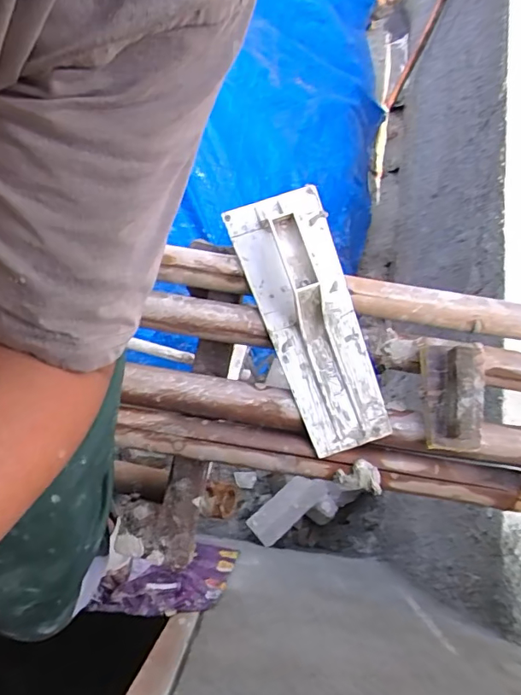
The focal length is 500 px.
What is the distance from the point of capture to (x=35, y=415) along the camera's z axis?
0.223 m

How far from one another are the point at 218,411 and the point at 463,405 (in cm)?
25.2

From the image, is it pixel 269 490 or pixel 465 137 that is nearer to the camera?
pixel 465 137

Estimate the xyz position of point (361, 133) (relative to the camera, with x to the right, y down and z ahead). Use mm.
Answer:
(514, -1086, 2514)

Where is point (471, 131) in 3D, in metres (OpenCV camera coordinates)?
(0.728, -0.746, 1.707)

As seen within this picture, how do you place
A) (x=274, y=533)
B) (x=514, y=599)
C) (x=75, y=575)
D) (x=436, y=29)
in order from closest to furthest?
1. (x=75, y=575)
2. (x=514, y=599)
3. (x=274, y=533)
4. (x=436, y=29)

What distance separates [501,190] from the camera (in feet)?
4.430

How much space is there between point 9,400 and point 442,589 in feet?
4.773

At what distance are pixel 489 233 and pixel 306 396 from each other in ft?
3.742

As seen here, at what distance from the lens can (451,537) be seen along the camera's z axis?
4.473ft

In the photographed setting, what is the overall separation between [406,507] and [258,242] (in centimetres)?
142.9

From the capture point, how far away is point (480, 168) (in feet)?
5.117

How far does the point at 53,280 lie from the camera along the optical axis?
0.707 ft

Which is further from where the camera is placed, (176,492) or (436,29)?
(436,29)

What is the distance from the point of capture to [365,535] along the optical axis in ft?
6.772

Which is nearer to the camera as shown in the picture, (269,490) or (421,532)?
(421,532)

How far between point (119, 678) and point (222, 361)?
197.1 cm

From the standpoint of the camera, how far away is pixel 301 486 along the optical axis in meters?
1.924

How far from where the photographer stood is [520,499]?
52.7 cm

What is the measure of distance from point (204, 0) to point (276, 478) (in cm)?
205.1

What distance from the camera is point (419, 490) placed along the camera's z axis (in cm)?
52.5

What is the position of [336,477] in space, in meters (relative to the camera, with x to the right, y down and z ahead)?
(0.080, 0.138, 0.526)

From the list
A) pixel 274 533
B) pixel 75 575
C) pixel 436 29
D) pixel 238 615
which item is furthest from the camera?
pixel 436 29
